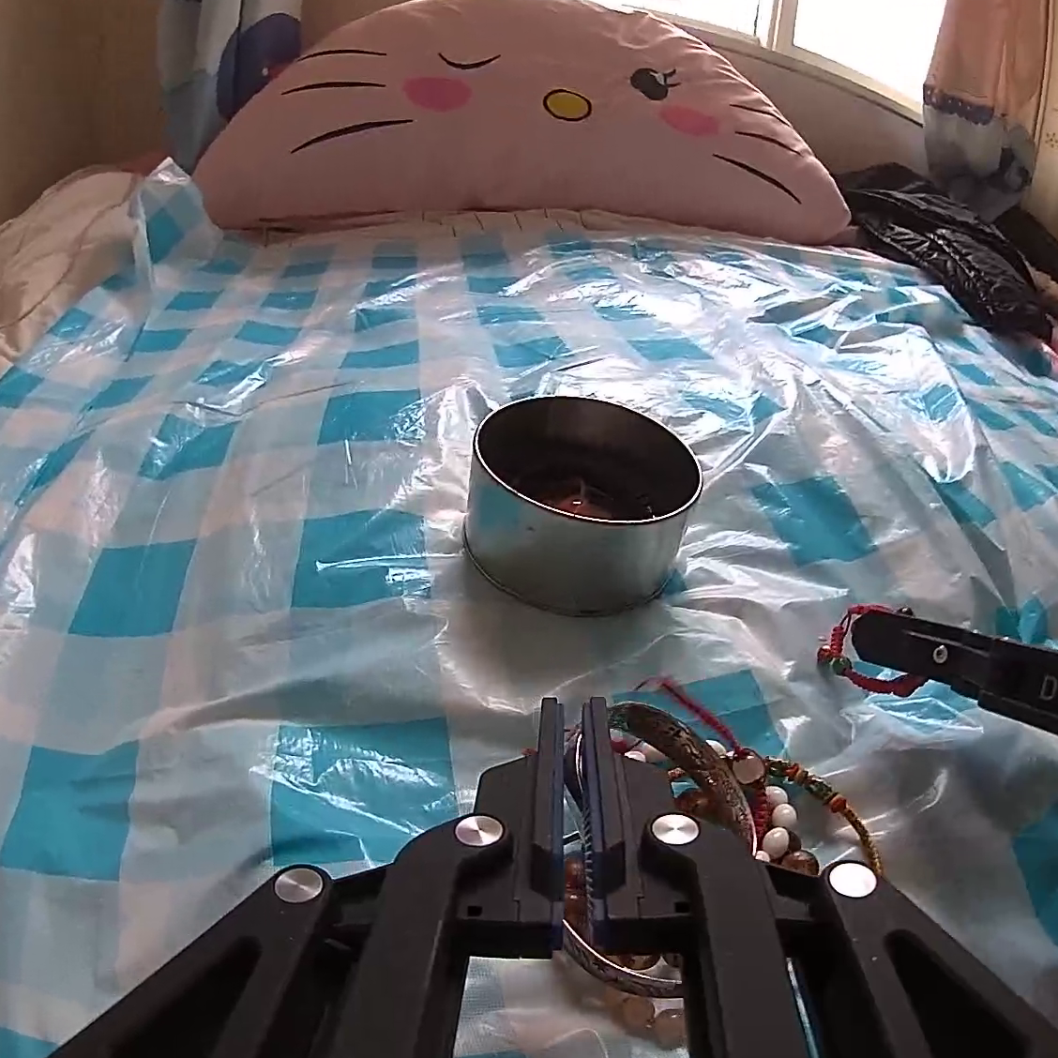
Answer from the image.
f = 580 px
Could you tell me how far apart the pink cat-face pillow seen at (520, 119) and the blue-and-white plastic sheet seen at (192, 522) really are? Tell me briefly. It comes to 0.779 m.
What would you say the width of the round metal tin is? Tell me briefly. My estimate is 0.087 m.
